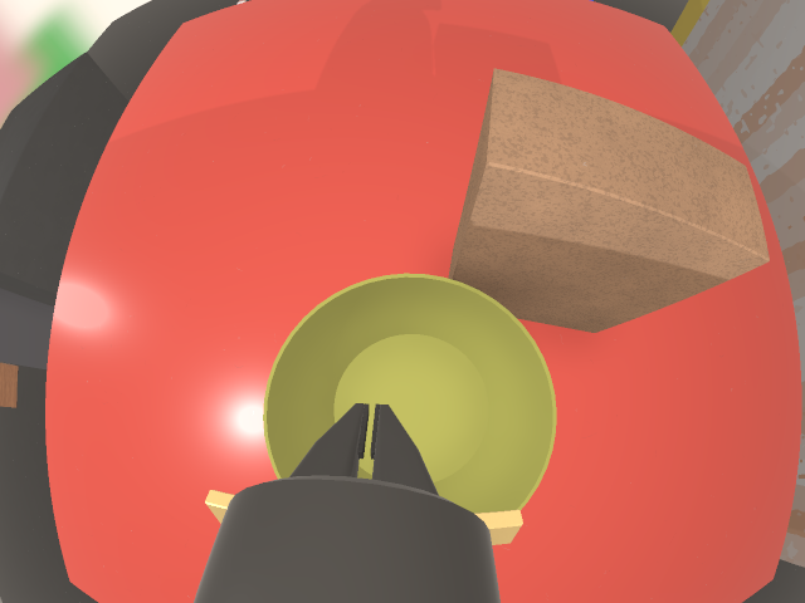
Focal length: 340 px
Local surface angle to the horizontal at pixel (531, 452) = 86 degrees
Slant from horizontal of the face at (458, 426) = 0 degrees
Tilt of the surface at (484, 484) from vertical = 16 degrees
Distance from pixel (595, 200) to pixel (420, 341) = 18 cm
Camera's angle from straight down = 14 degrees
